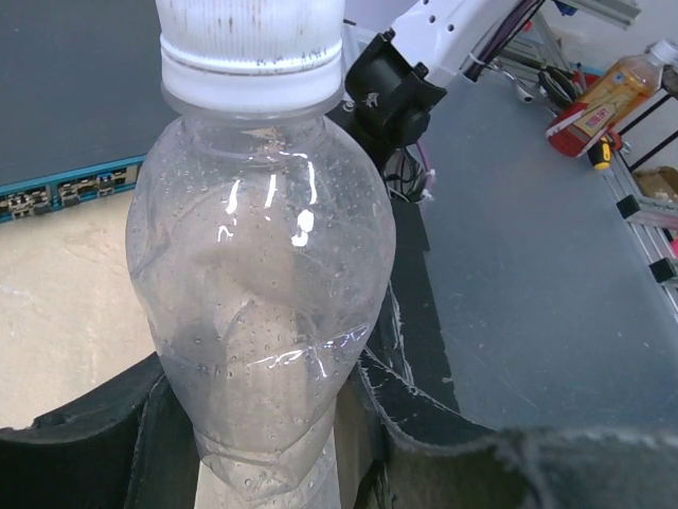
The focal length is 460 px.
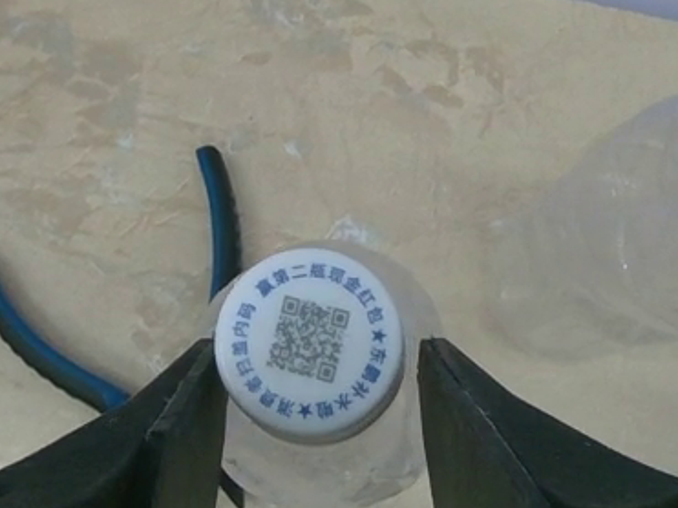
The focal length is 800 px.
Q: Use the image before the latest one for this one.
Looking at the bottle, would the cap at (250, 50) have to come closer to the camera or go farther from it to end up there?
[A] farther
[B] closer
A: [A] farther
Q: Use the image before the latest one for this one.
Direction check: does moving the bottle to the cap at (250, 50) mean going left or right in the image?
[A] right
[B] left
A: [B] left
